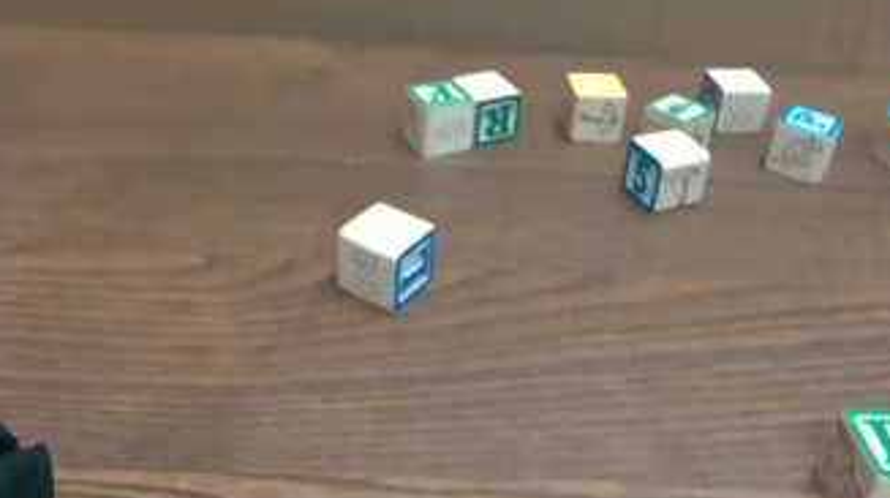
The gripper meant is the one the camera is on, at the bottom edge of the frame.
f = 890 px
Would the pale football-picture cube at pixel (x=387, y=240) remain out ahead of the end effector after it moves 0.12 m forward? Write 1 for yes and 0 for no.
1
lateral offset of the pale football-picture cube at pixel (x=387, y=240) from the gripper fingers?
0.028 m left
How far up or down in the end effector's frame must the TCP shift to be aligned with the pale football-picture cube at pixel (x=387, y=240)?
0.118 m down
